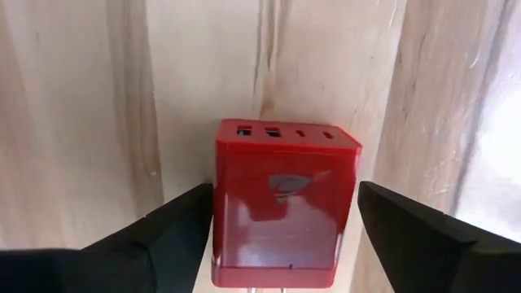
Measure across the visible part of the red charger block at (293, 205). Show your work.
Physical size ≈ 4.3 cm
Edge pixels: (214, 202), (349, 208)
Size in pixels = √((349 - 214)² + (208 - 202)²) = 135 px
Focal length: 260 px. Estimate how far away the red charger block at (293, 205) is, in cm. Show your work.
Distance from the camera = focal length × physical size / size in pixels = 260 × 4.3 / 135 = 8.3 cm
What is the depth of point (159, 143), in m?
0.093
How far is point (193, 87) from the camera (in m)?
0.087
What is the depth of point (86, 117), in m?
0.088
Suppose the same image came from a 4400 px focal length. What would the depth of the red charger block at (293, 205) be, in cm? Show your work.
Distance from the camera = focal length × physical size / size in pixels = 4400 × 4.3 / 135 = 140.1 cm
